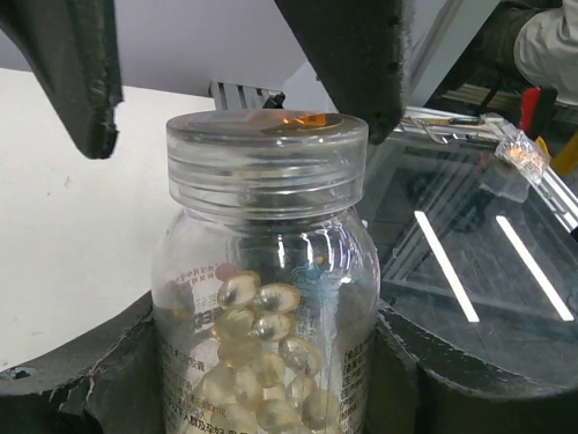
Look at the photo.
(1) How do the spot at pixel (x=148, y=384) and the spot at pixel (x=465, y=175) compare, which is closer to the camera?
Solution: the spot at pixel (x=148, y=384)
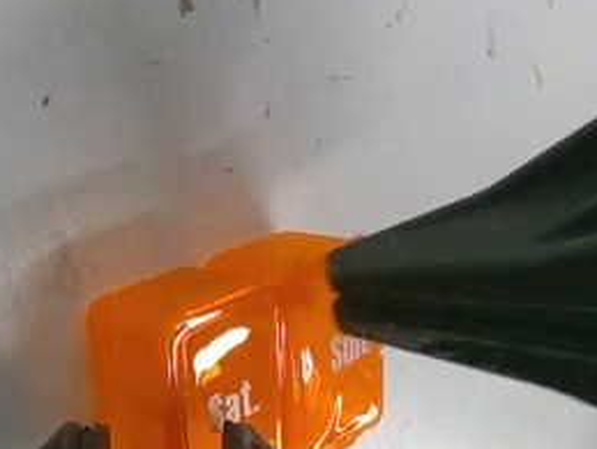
(2) How do the spot at pixel (x=261, y=215) and the spot at pixel (x=561, y=210) compare, which is closer to the camera?
Solution: the spot at pixel (x=561, y=210)
